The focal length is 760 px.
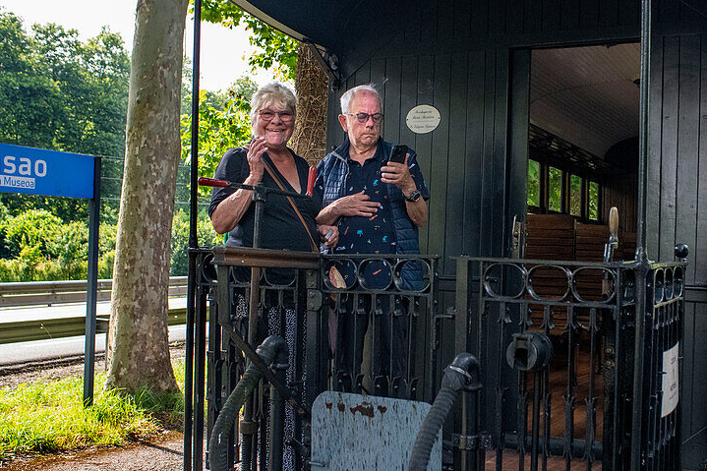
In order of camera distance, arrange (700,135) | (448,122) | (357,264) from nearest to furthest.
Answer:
(357,264)
(700,135)
(448,122)

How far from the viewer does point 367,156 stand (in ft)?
12.5

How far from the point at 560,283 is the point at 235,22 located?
256 inches

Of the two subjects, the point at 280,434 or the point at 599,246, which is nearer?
the point at 280,434

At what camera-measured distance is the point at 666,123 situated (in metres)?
4.44

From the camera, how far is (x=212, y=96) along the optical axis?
24275 mm

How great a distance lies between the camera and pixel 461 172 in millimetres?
5032

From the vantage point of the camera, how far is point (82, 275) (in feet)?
95.1

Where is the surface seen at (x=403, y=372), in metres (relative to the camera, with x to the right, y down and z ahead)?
(0.24, 0.66, 3.64)

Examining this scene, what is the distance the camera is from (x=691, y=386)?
4270mm

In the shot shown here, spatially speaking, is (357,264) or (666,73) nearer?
(357,264)

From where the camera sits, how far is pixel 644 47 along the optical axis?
2.78 meters

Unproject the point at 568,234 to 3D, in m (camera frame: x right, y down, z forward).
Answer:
(2.48, -0.01, 8.57)

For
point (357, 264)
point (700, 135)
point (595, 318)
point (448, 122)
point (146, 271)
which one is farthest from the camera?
point (146, 271)

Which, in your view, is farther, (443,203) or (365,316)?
(443,203)

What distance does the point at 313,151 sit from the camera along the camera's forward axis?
7910mm

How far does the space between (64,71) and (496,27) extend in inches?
1774

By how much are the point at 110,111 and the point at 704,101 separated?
152 feet

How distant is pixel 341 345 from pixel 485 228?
77.3 inches

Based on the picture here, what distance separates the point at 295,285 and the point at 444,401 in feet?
3.14

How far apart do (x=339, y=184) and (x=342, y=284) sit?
0.55 metres

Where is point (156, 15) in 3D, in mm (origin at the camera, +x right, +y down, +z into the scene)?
(-1976, -2228, 7900)

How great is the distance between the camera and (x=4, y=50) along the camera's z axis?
43143mm
